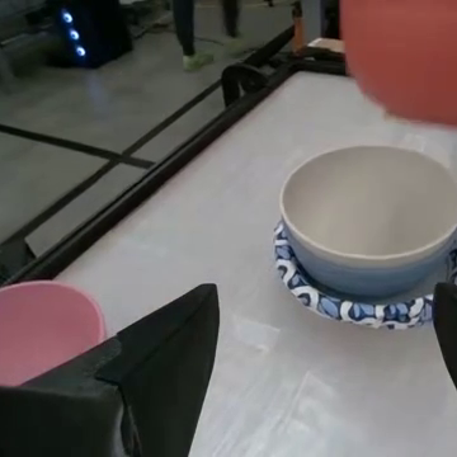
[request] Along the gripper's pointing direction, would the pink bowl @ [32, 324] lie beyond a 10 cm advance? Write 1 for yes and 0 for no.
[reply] 1
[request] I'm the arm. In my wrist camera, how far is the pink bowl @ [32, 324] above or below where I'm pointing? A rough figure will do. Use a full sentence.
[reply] Measured in the wrist cam image, the pink bowl @ [32, 324]'s vertical distance from the end effector's aim line is 13 cm down.
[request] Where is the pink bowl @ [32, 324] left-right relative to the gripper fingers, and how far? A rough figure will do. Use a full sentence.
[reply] The sideways correction needed to align the end effector with the pink bowl @ [32, 324] is 22 cm to the left.
